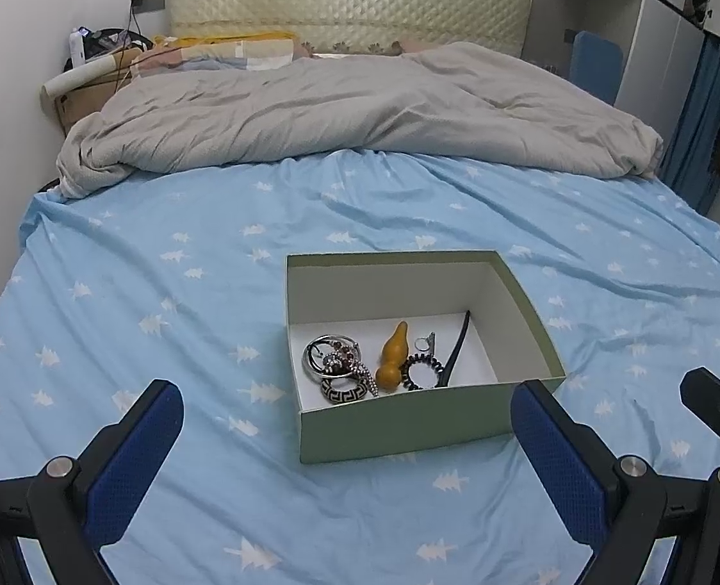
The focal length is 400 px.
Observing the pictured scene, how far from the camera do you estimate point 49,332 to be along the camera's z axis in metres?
0.401

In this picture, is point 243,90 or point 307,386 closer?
point 307,386

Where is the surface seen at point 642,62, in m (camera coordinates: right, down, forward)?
(1.486, -1.150, 1.391)

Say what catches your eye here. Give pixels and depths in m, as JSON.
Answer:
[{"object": "blue bed sheet", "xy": [163, 298], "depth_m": 0.470}]

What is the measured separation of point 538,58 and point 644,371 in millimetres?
1991

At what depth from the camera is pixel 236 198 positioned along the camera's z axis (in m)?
0.644

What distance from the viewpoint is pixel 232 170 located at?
0.708 metres

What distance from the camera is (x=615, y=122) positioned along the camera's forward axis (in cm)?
95.0

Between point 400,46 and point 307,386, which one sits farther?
point 400,46

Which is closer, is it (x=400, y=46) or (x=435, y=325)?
(x=435, y=325)

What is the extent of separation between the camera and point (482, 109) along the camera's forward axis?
3.412 ft

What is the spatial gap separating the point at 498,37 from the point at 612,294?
66.63 inches

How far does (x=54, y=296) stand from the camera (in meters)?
0.444

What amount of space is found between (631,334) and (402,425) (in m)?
0.430

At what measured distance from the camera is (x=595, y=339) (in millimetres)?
498

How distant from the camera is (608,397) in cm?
43.0

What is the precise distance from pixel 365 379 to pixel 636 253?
644 mm

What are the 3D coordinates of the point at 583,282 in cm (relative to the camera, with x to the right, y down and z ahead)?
(37.2, -1.1, 58.4)
